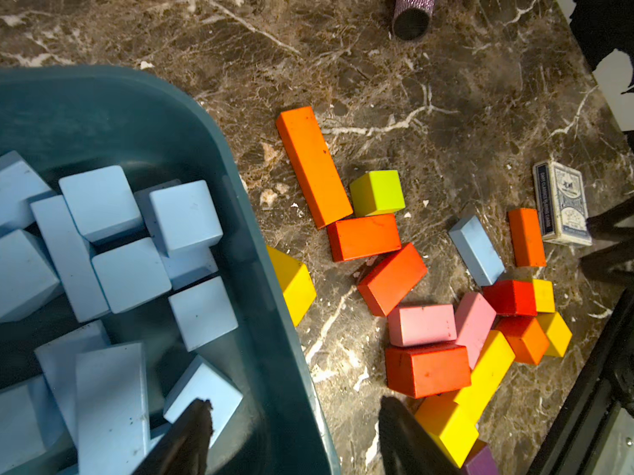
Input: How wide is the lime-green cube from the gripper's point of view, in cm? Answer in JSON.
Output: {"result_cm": 4.0}
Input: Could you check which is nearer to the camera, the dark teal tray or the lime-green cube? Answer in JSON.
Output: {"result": "dark teal tray"}
